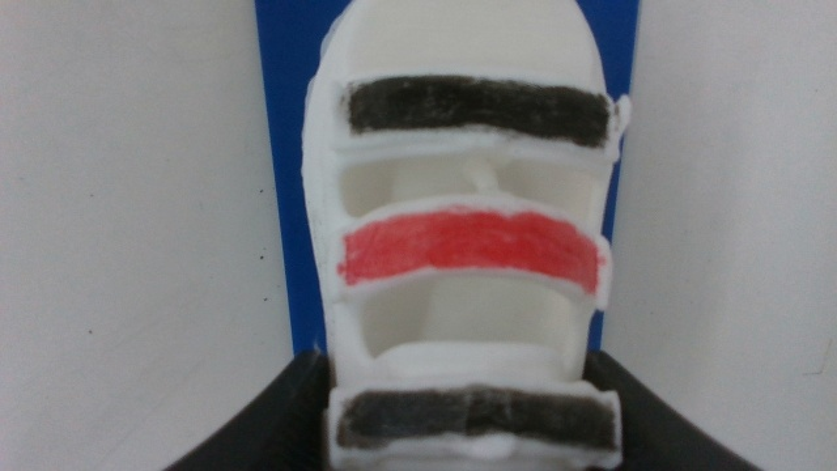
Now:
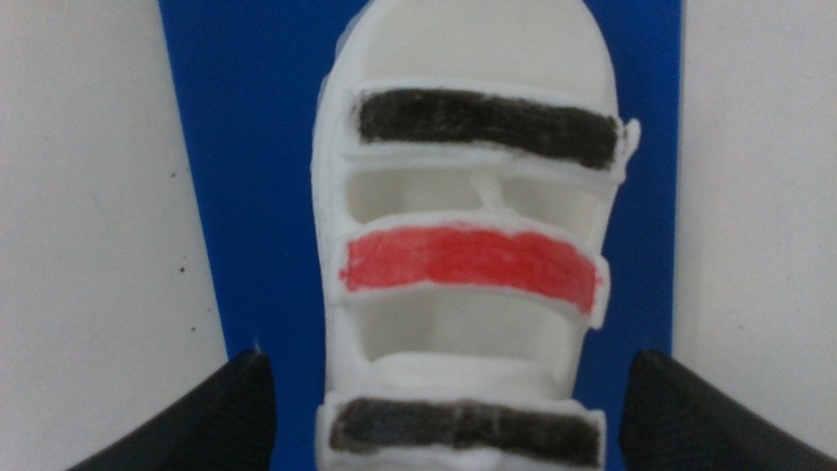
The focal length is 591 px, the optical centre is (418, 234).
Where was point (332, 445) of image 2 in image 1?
moved
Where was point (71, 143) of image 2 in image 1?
[193, 168]
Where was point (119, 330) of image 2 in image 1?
[216, 303]
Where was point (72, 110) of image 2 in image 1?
[197, 145]
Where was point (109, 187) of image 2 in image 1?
[219, 202]
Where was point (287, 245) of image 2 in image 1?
hidden
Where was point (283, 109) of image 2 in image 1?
hidden
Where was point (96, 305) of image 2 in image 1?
[200, 285]
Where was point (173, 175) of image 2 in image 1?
[267, 196]
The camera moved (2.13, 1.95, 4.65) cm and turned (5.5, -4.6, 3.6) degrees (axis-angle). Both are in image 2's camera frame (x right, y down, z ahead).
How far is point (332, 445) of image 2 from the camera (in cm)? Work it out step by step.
In image 1: it moved, so can't triangulate
Depth by eye: about 8.5 cm
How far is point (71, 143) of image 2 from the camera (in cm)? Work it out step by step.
In image 1: (193, 168)
Lens distortion: small
With the camera's turn undone = (193, 168) rotated by (-5.5, 4.6, -3.6) degrees = (245, 238)
Disparity in x = 245 - 71 = 174 px
Pixels from centre = 245 - 418 = -173 px
Depth = (focal length * move right - pixels from centre * move ahead) / disparity = (591 * 2.13 - (-173) * 4.65) / 174 = (1258.83 - (-804.45)) / 174 = 2063.28 / 174 = 11.9 cm
